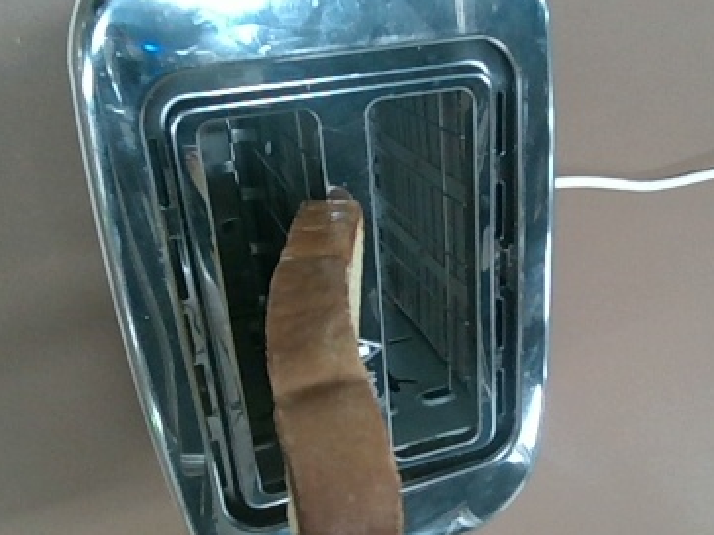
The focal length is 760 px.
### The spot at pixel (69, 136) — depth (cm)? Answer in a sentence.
Measured from the camera, the spot at pixel (69, 136) is 39.2 centimeters away.

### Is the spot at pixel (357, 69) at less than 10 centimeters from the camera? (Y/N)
N

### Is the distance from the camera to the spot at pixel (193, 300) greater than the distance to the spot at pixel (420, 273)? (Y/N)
N

